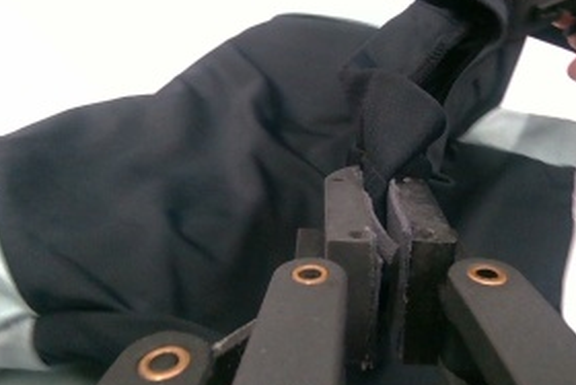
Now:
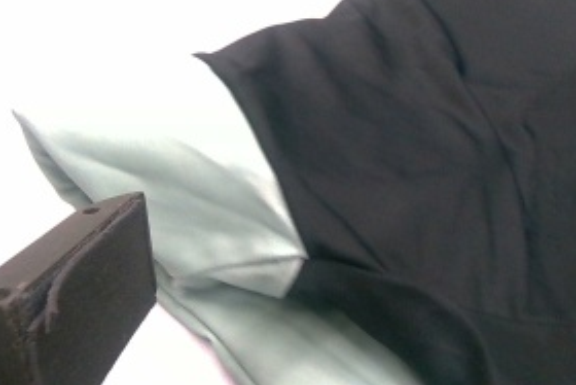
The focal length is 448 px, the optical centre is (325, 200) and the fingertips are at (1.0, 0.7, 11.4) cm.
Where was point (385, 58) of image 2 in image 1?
[200, 119]
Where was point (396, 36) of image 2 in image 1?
[216, 97]
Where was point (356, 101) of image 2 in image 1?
[149, 161]
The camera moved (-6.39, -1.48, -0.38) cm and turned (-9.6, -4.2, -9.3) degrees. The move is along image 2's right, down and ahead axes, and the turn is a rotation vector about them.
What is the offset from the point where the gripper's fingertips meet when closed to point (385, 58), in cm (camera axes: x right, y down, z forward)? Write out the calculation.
Same point in image 1: (200, 119)
Lens distortion: small
Corrected for the turn = (200, 119) rotated by (9.6, 4.2, 9.3) degrees = (251, 23)
Disparity in x = 251 - 385 = -134 px
Pixels from centre = 251 - 325 = -74 px
Depth = (focal length · move right - pixels from centre · move ahead) / disparity = (448 · (-6.39) - (-74) · (-0.38)) / (-134) = (-2862.72 - 28.12) / (-134) = -2890.84 / (-134) = 21.6 cm
Right of the camera = (x - centre x) · depth / focal length = (385 - 325) · 21.6 / 448 = 2.9 cm
Down from the camera = (y - centre y) · depth / focal length = (58 - 200) · 21.6 / 448 = -6.8 cm
From the fingertips = (right, down, depth) - fingertips = (2.9, -6.8, 21.6) - (1.0, 0.7, 11.4) = (1.9, -7.5, 10.2) cm
Would closing now pinch that exact spot? no
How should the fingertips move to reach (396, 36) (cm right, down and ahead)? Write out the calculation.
Same point in image 1: (216, 97)
Lens distortion: small
Corrected for the turn = (216, 97) rotated by (9.6, 4.2, 9.3) degrees = (270, 2)
Disparity in x = 270 - 396 = -126 px
Pixels from centre = 270 - 325 = -55 px
Depth = (focal length · move right - pixels from centre · move ahead) / disparity = (448 · (-6.39) - (-55) · (-0.38)) / (-126) = (-2862.72 - 20.9) / (-126) = -2883.62 / (-126) = 22.9 cm
Right of the camera = (x - centre x) · depth / focal length = (396 - 325) · 22.9 / 448 = 3.6 cm
Down from the camera = (y - centre y) · depth / focal length = (36 - 200) · 22.9 / 448 = -8.4 cm
From the fingertips = (right, down, depth) - fingertips = (3.6, -8.4, 22.9) - (1.0, 0.7, 11.4) = (2.6, -9.1, 11.5) cm
Would closing now pinch that exact spot? no
